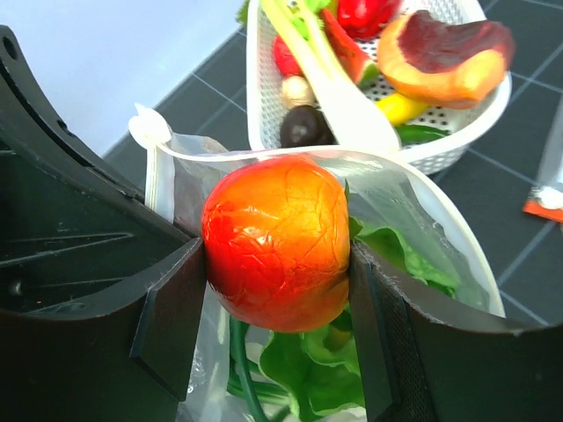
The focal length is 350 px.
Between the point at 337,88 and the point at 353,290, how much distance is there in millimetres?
269

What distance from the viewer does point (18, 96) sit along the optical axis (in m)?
0.12

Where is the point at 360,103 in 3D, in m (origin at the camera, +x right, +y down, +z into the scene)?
(0.077, -0.107, 0.342)

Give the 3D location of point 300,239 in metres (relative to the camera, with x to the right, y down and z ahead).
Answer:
(0.006, 0.010, 0.119)

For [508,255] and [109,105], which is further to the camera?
[109,105]

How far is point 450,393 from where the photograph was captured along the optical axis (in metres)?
0.06

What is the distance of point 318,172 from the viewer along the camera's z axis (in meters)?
0.13

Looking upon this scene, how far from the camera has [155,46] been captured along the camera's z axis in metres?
0.56

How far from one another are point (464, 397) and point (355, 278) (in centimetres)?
7.4

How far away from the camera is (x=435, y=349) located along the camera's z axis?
0.211 ft

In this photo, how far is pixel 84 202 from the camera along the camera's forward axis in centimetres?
12.8

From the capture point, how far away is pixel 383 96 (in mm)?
419

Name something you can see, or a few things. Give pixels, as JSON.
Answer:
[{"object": "green lettuce", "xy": [387, 251]}]

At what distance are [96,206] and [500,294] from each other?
31.8 centimetres

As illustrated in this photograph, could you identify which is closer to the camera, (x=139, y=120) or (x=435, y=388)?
(x=435, y=388)

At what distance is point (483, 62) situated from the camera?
0.811 ft

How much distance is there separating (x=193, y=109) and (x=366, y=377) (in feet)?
1.65

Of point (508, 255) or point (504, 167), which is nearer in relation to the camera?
point (508, 255)
